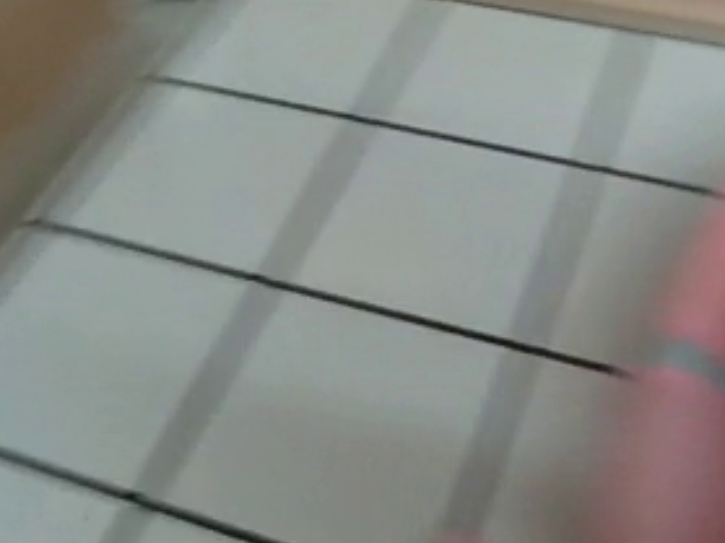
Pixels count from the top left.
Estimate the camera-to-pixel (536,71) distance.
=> Roughly 47.0 centimeters from the viewpoint.
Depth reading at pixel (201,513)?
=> About 32.5 centimeters from the camera.
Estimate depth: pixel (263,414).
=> Somewhere near 35.0 centimeters.
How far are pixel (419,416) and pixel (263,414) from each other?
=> Around 5.3 centimeters.
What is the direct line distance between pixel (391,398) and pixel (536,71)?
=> 19.2 centimeters
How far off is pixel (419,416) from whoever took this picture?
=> Roughly 34.6 centimeters.
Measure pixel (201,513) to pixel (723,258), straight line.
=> The distance is about 18.1 centimeters.
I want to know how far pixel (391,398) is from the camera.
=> I'd say 35.1 centimeters.
